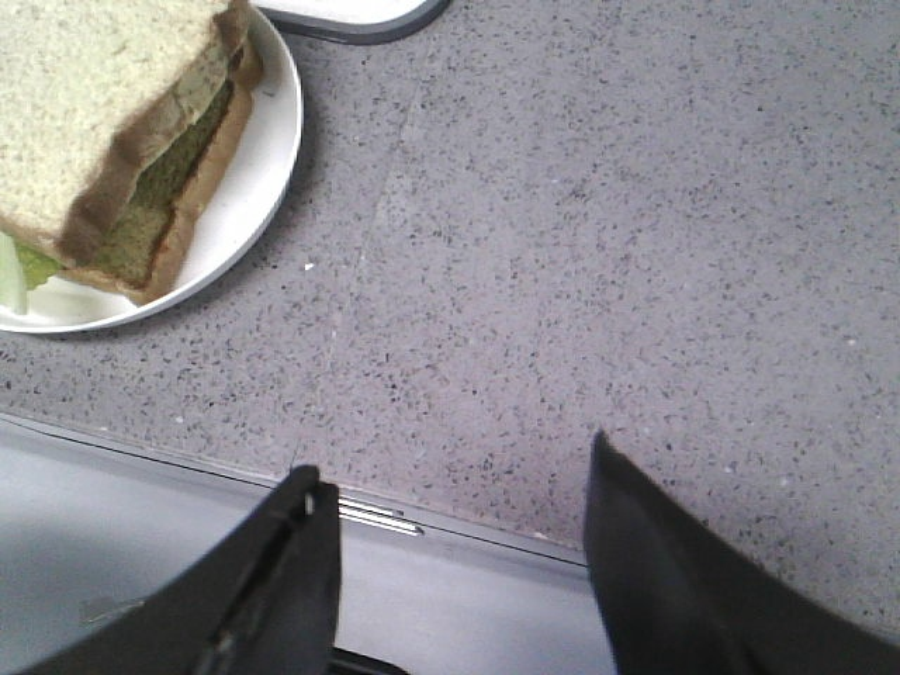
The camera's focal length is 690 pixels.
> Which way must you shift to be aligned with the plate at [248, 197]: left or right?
Left.
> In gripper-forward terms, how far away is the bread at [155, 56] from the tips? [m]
0.183 m.
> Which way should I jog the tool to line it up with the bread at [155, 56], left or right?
Left.
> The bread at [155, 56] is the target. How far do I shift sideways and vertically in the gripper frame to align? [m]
Left 0.114 m and up 0.072 m.
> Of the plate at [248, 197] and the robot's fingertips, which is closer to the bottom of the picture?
The robot's fingertips.
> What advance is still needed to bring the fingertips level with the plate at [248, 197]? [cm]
19.7 cm.
